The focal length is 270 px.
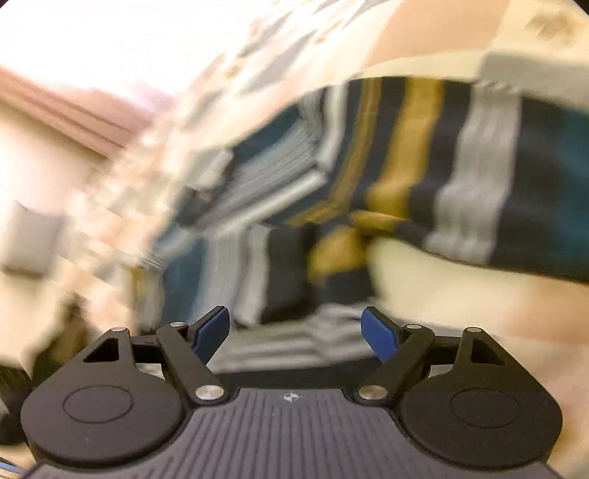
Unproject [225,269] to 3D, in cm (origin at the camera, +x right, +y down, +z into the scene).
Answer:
(-7.8, 1.9, 30.8)

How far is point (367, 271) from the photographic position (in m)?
0.195

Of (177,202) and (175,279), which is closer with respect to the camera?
(175,279)

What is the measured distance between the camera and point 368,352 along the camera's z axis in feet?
0.538

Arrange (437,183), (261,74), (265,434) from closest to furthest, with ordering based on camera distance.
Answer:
(265,434) → (437,183) → (261,74)

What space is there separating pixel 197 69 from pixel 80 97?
85.9 centimetres

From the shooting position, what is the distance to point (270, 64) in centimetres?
48.4

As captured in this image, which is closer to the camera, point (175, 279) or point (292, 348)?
point (292, 348)

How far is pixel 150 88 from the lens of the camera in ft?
4.459

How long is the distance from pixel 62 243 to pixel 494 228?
1694mm

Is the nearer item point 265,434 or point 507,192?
point 265,434

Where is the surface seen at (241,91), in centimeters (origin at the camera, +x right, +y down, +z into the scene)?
(-11.4, -35.1, 52.2)

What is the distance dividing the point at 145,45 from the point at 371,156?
5.686 feet

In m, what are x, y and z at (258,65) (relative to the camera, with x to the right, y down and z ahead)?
(-0.082, -0.429, 0.528)

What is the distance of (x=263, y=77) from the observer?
0.478 m

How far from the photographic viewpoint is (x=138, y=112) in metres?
1.471

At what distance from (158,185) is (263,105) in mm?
412

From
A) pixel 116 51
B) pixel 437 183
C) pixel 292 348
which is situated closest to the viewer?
pixel 437 183

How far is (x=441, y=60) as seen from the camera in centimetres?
18.1

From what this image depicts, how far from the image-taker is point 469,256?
13.9 centimetres

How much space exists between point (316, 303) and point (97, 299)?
0.847 metres

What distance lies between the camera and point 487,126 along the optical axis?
0.483ft

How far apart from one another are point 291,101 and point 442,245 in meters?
0.282
